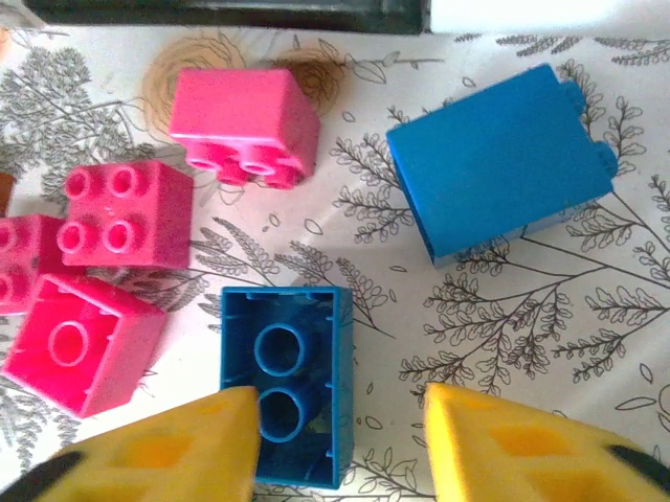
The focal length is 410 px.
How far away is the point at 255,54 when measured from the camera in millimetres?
140

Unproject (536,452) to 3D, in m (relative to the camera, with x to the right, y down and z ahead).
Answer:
(0.035, 0.036, 0.072)

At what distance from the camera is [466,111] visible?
9.0cm

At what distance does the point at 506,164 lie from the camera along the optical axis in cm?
8.7

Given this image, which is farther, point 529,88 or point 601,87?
point 601,87

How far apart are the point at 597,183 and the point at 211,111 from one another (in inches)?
3.58

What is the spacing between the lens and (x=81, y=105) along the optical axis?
0.154 meters

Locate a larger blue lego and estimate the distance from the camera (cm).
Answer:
(503, 161), 8.7 cm

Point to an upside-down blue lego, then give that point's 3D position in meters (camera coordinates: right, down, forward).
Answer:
(288,382), at (-0.013, 0.035, 0.108)

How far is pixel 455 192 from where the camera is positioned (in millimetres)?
89

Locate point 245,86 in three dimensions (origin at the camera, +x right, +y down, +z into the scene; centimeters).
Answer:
(-2.4, -4.2, 10.3)

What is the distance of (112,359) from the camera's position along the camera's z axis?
113 millimetres

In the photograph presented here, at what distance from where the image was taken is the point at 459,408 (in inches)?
3.03

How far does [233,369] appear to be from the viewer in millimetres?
110

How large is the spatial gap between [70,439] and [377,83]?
157 mm

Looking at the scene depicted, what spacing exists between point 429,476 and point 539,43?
12.9 cm

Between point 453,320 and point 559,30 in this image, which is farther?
point 453,320
